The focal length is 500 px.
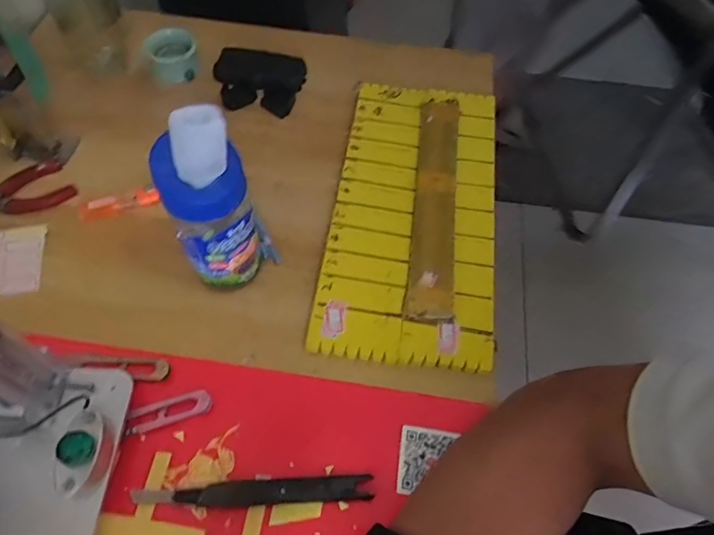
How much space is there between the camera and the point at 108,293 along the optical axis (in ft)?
1.543

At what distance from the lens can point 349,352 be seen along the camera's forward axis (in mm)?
442

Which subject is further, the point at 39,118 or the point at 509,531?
the point at 39,118

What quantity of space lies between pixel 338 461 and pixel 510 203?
1152 millimetres

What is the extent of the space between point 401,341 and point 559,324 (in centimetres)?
110.8

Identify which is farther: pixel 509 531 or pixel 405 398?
pixel 405 398

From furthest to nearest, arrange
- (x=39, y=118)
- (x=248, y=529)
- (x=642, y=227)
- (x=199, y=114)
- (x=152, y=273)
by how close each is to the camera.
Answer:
(x=642, y=227) → (x=39, y=118) → (x=152, y=273) → (x=248, y=529) → (x=199, y=114)

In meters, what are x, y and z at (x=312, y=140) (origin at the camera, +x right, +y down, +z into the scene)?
(-0.051, -0.147, 0.583)

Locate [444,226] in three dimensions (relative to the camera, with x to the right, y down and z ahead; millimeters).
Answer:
(90, -42, 516)

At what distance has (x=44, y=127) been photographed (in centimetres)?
54.2

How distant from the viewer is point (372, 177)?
0.541m

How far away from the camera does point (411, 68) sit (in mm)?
668

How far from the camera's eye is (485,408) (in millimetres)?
426

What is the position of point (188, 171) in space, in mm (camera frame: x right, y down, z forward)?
(-117, -66, 348)

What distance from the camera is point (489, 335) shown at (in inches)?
17.72

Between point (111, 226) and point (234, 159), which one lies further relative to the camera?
point (111, 226)

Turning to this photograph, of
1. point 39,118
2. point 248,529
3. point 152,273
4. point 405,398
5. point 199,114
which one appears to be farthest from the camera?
point 39,118

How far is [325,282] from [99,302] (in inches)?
8.24

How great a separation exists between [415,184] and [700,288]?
42.99 inches

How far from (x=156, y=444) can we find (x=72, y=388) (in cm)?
7.9

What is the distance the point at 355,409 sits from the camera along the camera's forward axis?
1.380 feet

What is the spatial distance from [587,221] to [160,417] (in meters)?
1.231

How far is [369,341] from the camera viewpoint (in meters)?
0.445
